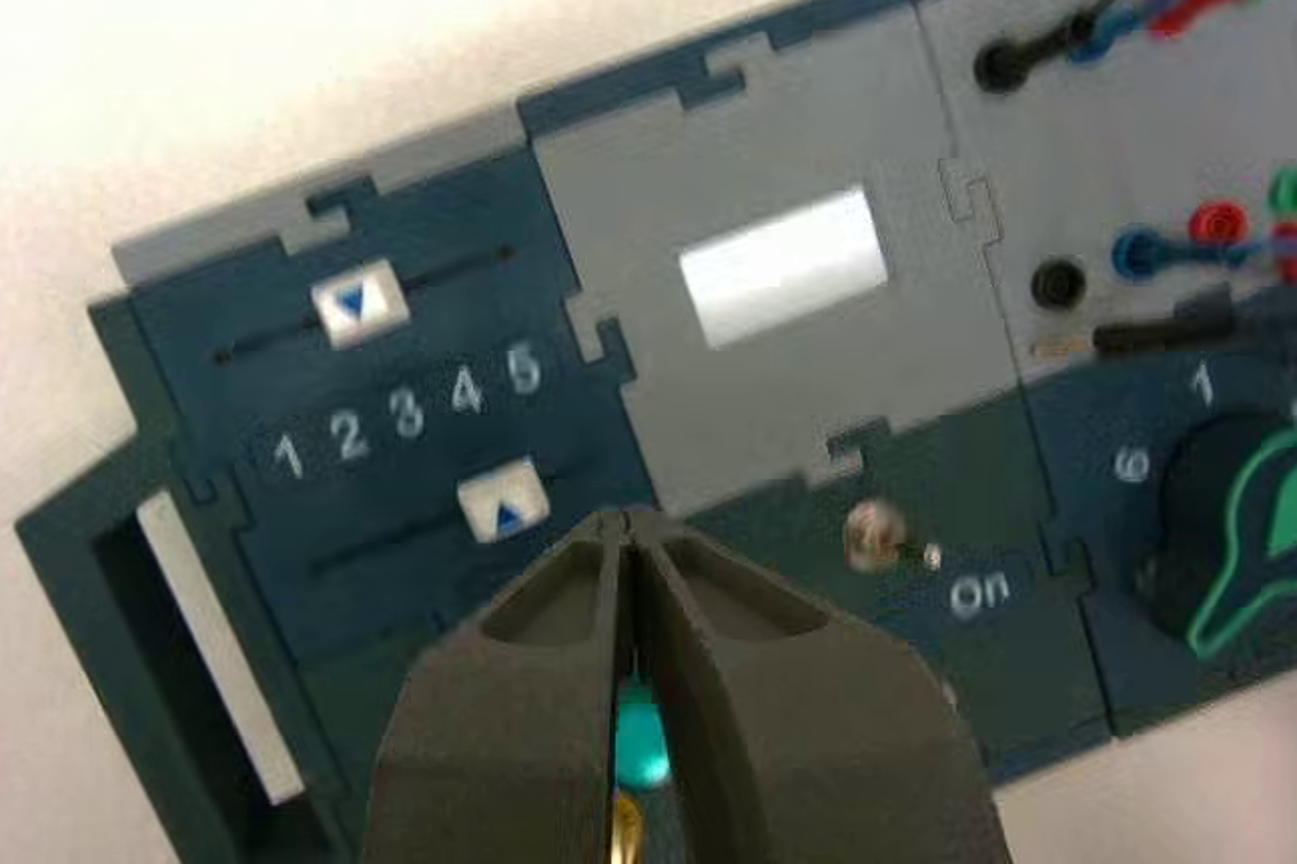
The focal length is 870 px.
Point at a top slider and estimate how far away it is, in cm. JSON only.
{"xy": [361, 303], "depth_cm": 19.0}
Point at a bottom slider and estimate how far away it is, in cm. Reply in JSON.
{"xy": [504, 500], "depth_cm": 20.1}
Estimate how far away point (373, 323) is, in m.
0.195
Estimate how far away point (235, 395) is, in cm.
20.4
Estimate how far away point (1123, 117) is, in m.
0.217
